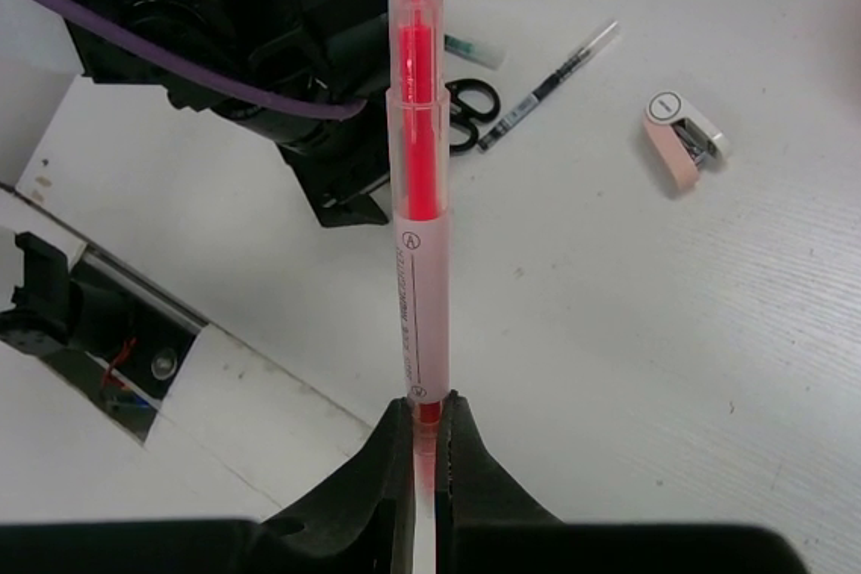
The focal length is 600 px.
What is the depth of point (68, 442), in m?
0.591
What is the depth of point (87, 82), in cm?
69.8
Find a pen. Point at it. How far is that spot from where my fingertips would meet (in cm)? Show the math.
Where the fingertips would meet: at (432, 410), depth ~ 14.9 cm
Pen: at (599, 40), depth ~ 46.8 cm
Forward = object depth - fingertip depth = 46.8 - 14.9 = 31.9 cm
Right of the fingertips ~ 12.1 cm
Down from the fingertips ~ -25.0 cm
Distance = sqrt(forward**2 + right**2 + down**2) = sqrt(31.9**2 + 12.1**2 + (-25.0)**2) = 42.3 cm
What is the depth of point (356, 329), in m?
0.498
